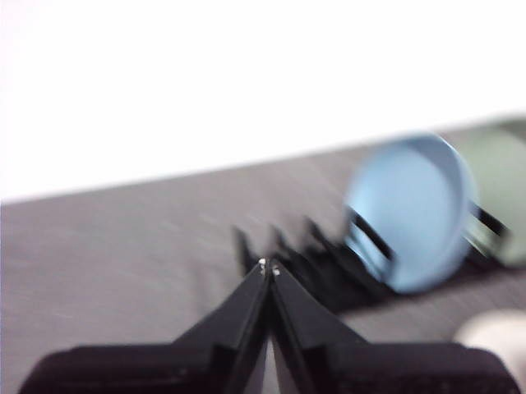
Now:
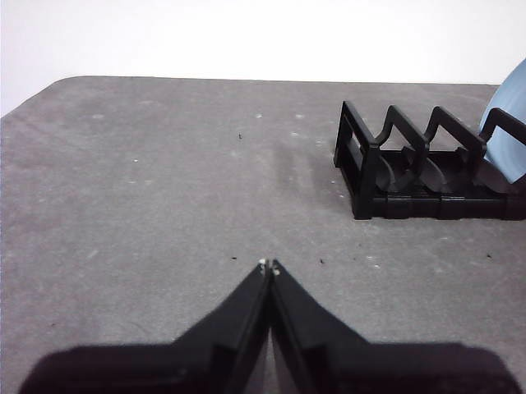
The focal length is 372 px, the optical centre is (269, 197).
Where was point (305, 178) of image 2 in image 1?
[215, 296]
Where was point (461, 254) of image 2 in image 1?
hidden
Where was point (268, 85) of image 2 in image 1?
[174, 180]
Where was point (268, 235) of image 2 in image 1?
hidden
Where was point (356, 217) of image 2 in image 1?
hidden
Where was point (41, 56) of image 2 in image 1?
out of view
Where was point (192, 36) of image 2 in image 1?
[91, 150]
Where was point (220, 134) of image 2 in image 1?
[134, 258]
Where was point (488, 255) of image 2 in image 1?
hidden
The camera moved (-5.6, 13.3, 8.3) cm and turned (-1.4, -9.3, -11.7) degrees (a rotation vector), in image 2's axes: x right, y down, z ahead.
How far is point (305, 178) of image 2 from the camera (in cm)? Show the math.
Same point in image 1: (215, 296)
Lens distortion: small
Without the rotation = (215, 296) rotated by (1.4, 9.3, 11.7) degrees = (258, 278)
Parallax in y = 278 - 178 = 100 px
Pixels from centre = 278 - 197 = 81 px
Depth = (focal length * move down - pixels from centre * move ahead) / parallax = (372 * 13.3 - 81 * 8.3) / 100 = (4947.6 - 672.3) / 100 = 4275.3 / 100 = 42.8 cm
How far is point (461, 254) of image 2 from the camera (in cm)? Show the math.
Same point in image 1: hidden, so can't triangulate
Depth ~ 32.4 cm
